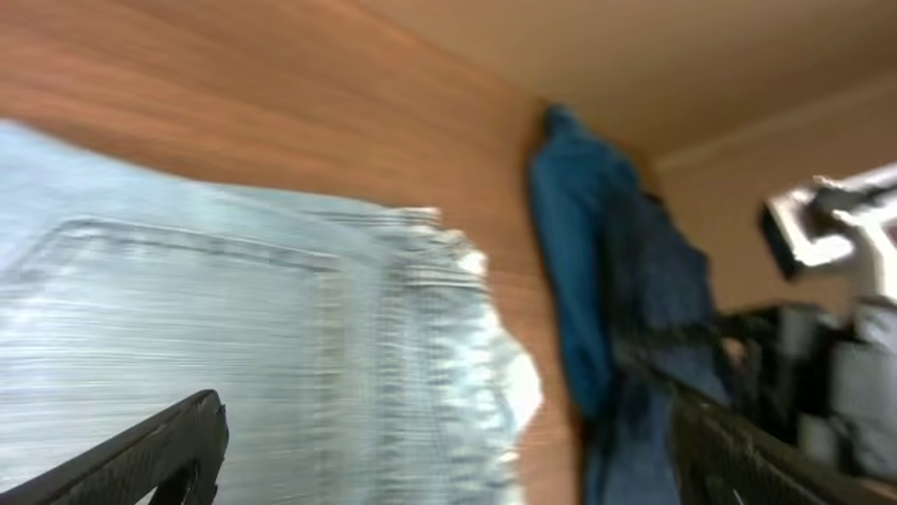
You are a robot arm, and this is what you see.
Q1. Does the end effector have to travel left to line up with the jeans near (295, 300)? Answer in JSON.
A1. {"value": true}

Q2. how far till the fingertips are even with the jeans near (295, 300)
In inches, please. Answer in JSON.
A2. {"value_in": 6.1}

